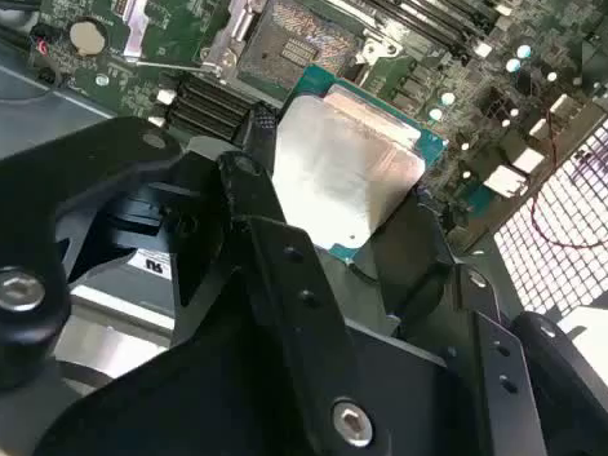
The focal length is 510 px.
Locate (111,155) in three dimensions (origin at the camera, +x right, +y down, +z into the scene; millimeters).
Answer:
(-34, -13, 91)

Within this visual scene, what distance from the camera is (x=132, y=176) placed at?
0.09 m

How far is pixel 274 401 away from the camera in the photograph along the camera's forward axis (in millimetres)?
68

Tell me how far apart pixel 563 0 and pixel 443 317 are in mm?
250

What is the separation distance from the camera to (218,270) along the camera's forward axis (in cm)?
9.4

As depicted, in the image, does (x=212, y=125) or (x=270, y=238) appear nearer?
(x=270, y=238)

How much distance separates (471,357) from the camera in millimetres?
90

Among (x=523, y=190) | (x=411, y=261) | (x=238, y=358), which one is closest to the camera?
(x=238, y=358)

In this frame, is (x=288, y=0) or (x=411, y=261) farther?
(x=288, y=0)

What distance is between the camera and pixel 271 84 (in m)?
0.31

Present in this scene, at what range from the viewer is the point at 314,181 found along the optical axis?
0.15 metres

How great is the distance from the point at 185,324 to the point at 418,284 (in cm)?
5.7

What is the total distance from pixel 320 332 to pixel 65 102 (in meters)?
0.29

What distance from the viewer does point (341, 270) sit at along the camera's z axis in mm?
334

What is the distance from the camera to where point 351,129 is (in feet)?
0.46

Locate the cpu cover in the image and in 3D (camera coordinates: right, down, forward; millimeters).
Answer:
(181, 0), at (-69, -128, 281)

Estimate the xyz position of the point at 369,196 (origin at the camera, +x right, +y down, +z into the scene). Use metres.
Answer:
(0.019, -0.009, 0.149)

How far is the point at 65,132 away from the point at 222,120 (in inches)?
3.67
